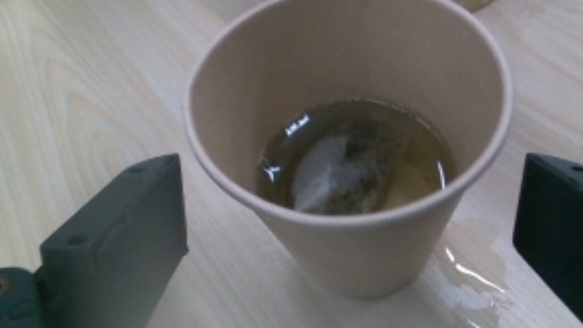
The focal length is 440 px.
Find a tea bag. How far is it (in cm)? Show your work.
Pixel: (342, 176)
Opposite edges: (307, 152), (387, 186)
Size in pixels = sqrt((387 - 307)^2 + (186 - 152)^2) = 87 px
Actual size: about 2.7 cm
Distance from the camera = focal length * actual size / size in pixels = 440 * 2.7 / 87 = 13.7 cm
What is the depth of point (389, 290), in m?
0.144
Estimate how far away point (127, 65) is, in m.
0.246
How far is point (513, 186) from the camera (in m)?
0.166
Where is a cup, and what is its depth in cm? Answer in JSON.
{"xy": [360, 37], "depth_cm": 13.1}
